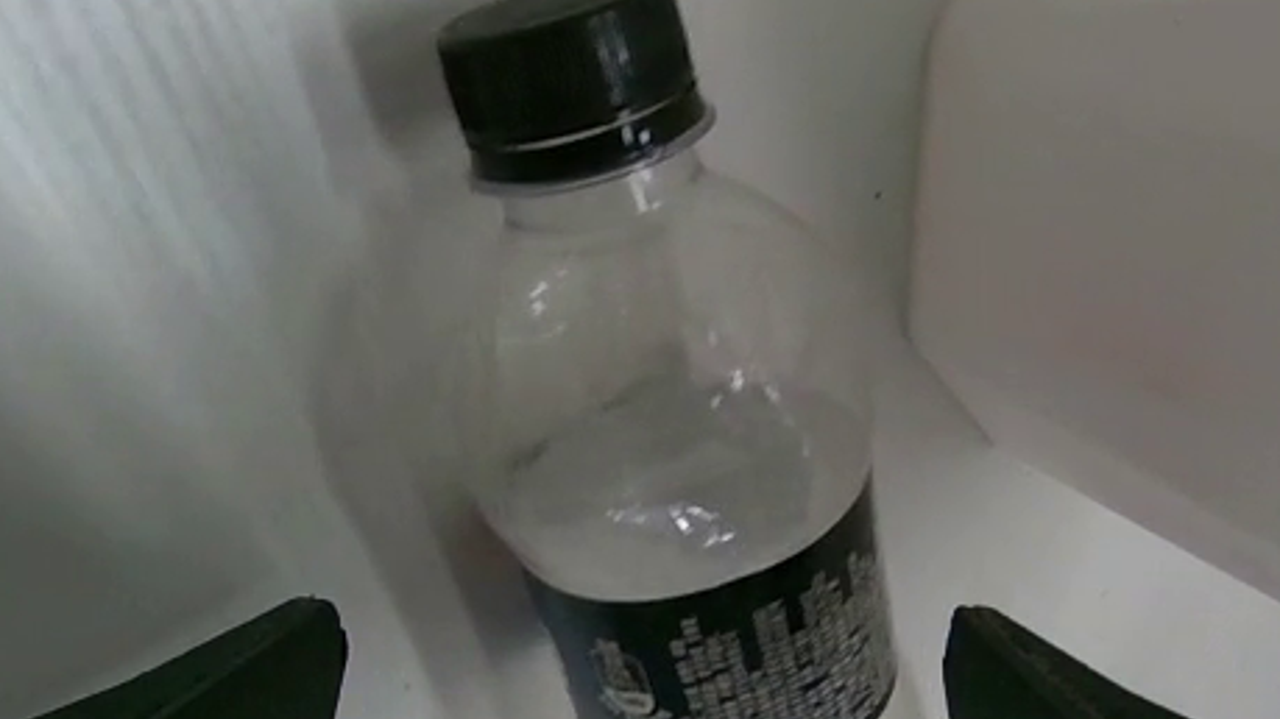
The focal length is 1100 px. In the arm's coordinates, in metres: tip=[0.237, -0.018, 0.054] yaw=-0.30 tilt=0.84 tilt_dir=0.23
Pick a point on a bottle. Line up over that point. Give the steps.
Bottle: pixel (662, 422)
Where the gripper would land: (628, 621)
Offset right in the picture ≈ 0.006 m
Offset up in the picture ≈ 0.027 m
Picture right, in the arm's axes = (cos(yaw), sin(yaw)) = (cos(-0.30), sin(-0.30)) = (0.955, -0.296)
Picture up, in the arm's axes = (-sin(yaw), cos(yaw)) = (0.296, 0.955)
Move = offset right · picture right + offset up · picture up = 0.006 · (0.955, -0.296) + 0.027 · (0.296, 0.955) = (0.014, 0.024) m
Target = tip + move = (0.237, -0.018) + (0.014, 0.024) = (0.251, 0.006) m
Length of the move = √(0.014² + 0.024²) = 0.028 m
Already lined up (within 0.02 m)? 0.028 ≥ 0.02, so no
